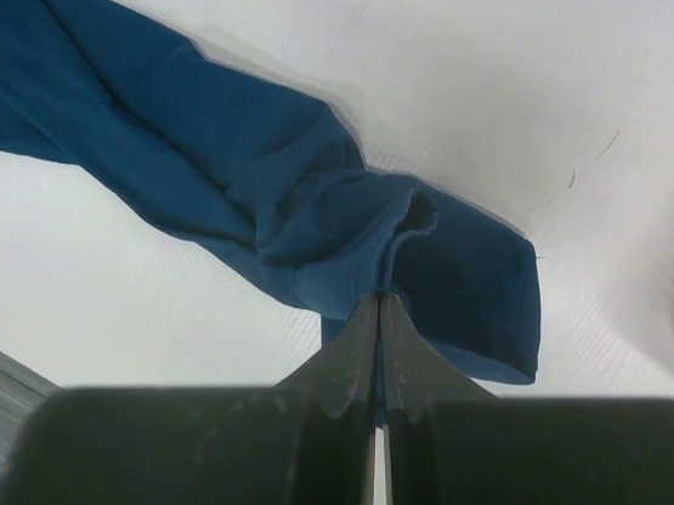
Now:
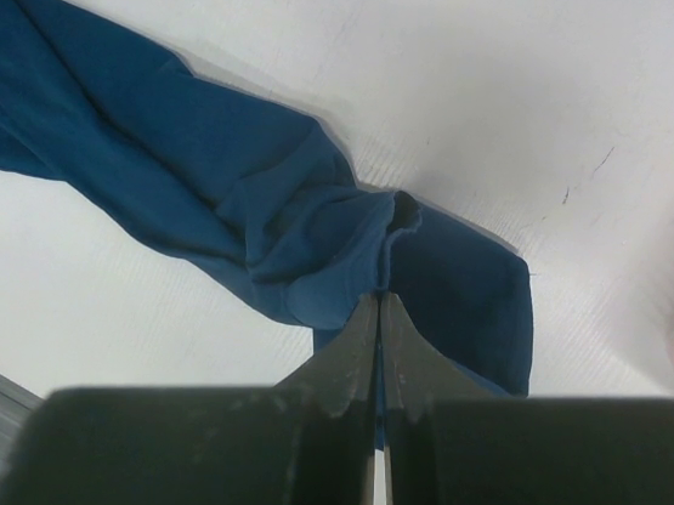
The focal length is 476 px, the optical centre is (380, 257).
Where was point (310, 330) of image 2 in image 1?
[317, 315]
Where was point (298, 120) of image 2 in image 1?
[308, 104]
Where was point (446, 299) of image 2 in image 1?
[453, 280]
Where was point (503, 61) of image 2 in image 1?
[510, 46]
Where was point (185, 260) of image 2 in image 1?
[194, 243]
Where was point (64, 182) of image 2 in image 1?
[77, 166]
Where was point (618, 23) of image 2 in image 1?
[623, 9]
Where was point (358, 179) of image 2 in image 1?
[367, 161]
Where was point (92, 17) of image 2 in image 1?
[107, 3]
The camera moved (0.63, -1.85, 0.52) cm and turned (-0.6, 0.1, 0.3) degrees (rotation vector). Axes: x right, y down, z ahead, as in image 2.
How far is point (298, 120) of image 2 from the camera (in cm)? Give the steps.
Same point in image 1: (308, 104)
Lens distortion: small
Without the rotation = (308, 104) rotated by (0.6, -0.1, -0.3) degrees = (306, 99)
Parallax in y = 99 − 120 = -21 px
Pixels from centre = 99 − 257 = -158 px
Depth = (focal length × move down − pixels from centre × move ahead) / parallax = (476 × (-1.85) − (-158) × 0.52) / (-21) = (-880.6 − (-82.16)) / (-21) = -798.44 / (-21) = 38.0 cm
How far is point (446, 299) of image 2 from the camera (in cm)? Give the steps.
Same point in image 1: (453, 280)
Lens distortion: small
Without the rotation = (453, 280) rotated by (0.6, -0.1, -0.3) degrees = (452, 275)
Parallax in y = 275 − 299 = -24 px
Pixels from centre = 275 − 257 = 18 px
Depth = (focal length × move down − pixels from centre × move ahead) / parallax = (476 × (-1.85) − 18 × 0.52) / (-24) = (-880.6 − 9.36) / (-24) = -889.96 / (-24) = 37.1 cm
